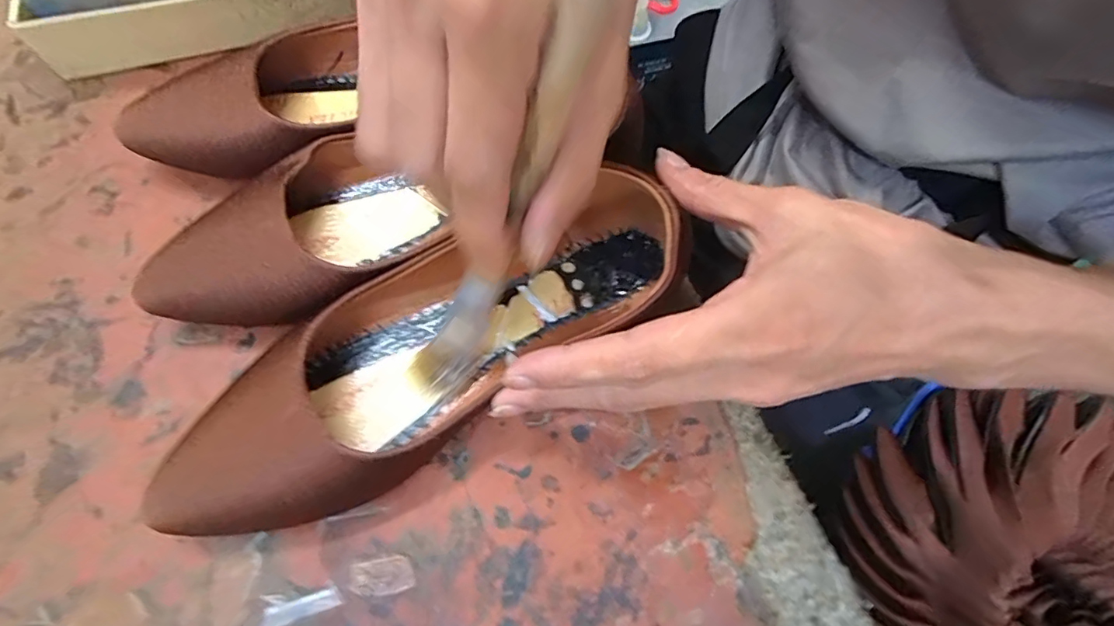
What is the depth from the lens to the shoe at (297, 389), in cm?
23.2
